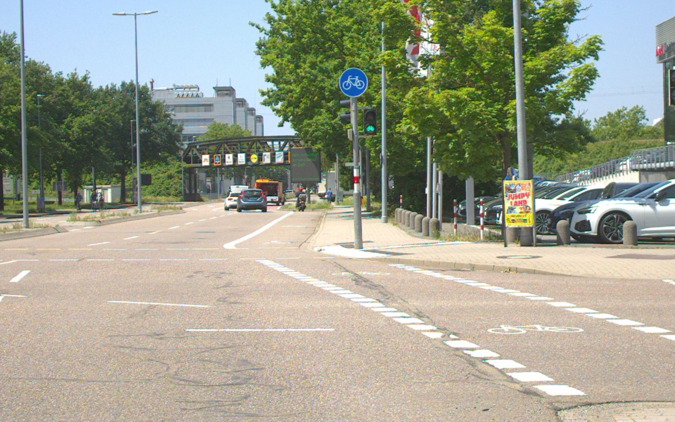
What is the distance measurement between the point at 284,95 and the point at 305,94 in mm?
11675

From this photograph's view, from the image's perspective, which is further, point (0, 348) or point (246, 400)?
point (0, 348)

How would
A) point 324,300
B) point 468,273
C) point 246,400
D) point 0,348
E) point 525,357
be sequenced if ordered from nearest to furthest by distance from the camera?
point 246,400
point 525,357
point 0,348
point 324,300
point 468,273

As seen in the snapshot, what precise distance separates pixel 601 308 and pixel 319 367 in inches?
227

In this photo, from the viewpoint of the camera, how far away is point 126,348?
13.5m

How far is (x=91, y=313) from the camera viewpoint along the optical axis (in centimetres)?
1702

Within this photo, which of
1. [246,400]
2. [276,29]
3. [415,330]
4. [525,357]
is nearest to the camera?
[246,400]

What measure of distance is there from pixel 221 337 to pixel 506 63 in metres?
19.0

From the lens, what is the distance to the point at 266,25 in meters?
66.6

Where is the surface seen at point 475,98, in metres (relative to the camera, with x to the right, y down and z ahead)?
(2.80, -2.29, 32.24)

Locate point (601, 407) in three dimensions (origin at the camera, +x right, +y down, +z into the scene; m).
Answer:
(1.69, 1.25, 10.16)

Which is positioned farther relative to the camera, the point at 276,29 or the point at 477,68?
the point at 276,29

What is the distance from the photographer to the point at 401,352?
13.2 m

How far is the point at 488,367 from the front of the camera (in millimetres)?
12192

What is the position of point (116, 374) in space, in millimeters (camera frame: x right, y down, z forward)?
(-1645, 1204, 11803)

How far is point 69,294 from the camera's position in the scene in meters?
20.0

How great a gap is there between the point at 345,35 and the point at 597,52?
33581 millimetres

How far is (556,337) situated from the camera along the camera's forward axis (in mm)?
14238

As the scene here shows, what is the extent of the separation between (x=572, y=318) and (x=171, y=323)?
4.04 m

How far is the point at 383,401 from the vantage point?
10.3 m

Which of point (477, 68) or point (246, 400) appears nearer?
point (246, 400)

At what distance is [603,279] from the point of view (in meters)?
22.7

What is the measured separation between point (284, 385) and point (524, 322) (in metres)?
4.89
